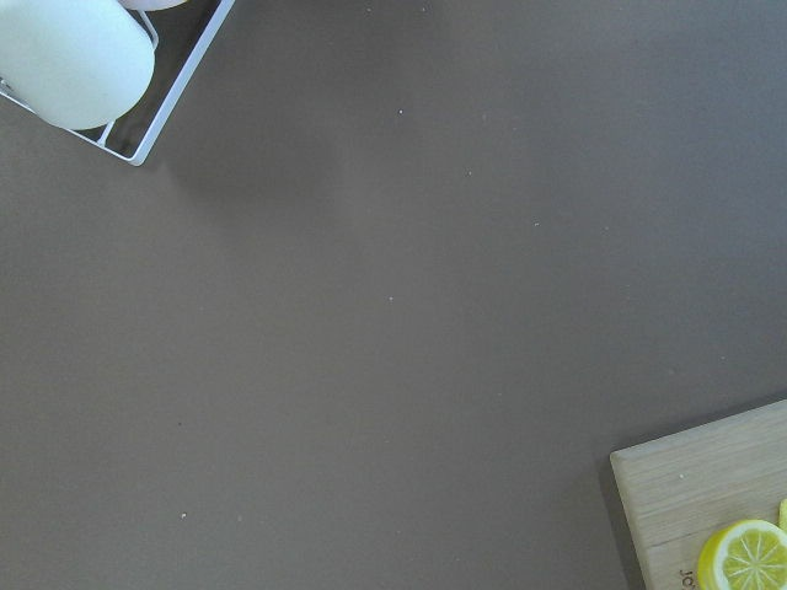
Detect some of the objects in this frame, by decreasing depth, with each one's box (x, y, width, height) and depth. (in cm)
white wire dish rack: [0, 0, 235, 166], 40.1 cm
wooden cutting board: [611, 401, 176, 189], 39.0 cm
yellow lemon half: [697, 520, 90, 70], 37.4 cm
white mug: [0, 0, 155, 129], 28.0 cm

